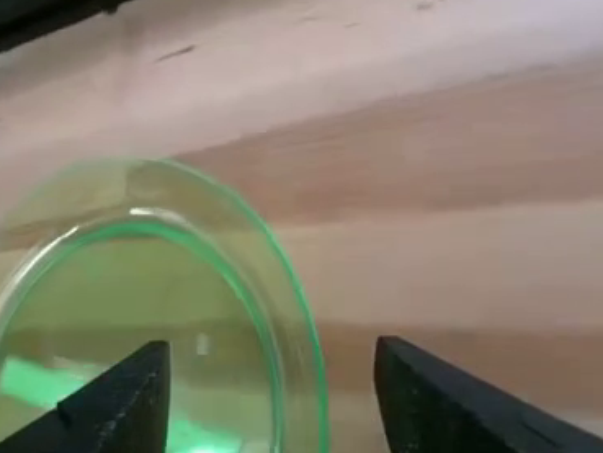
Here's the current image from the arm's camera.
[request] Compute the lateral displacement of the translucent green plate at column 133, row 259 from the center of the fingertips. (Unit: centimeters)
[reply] left 4.0cm
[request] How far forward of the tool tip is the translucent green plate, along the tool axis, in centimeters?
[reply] roughly 6.6cm
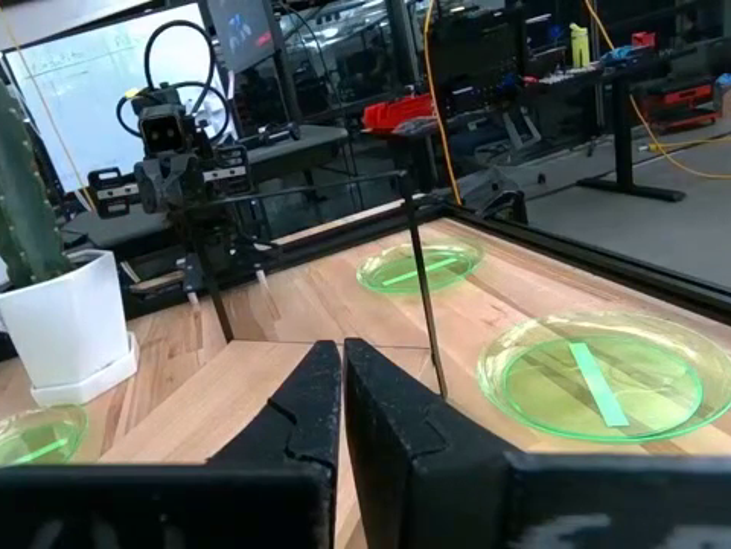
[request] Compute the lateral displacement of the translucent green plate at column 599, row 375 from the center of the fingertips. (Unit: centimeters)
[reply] right 21.3cm
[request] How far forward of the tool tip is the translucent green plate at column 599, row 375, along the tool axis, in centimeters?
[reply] roughly 21.6cm
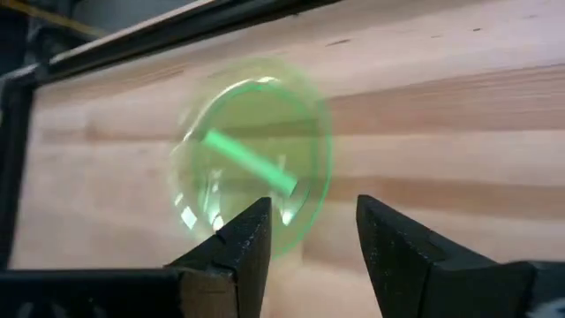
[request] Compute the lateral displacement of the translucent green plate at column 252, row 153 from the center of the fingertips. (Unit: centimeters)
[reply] left 4.0cm
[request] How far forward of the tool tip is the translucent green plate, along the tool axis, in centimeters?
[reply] roughly 12.0cm
